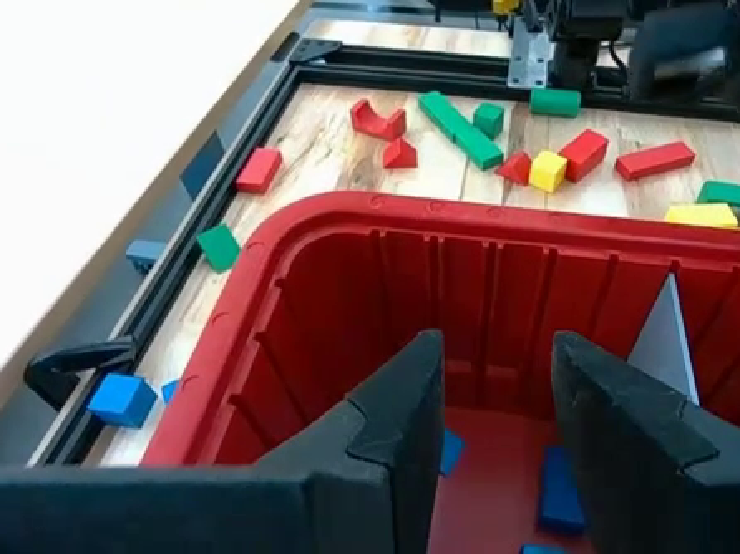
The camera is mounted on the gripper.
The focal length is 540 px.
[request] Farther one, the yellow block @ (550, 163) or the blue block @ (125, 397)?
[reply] That's the yellow block.
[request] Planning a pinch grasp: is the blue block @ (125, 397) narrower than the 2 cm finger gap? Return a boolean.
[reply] False
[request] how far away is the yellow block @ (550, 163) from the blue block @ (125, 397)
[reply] About 44.9 cm.
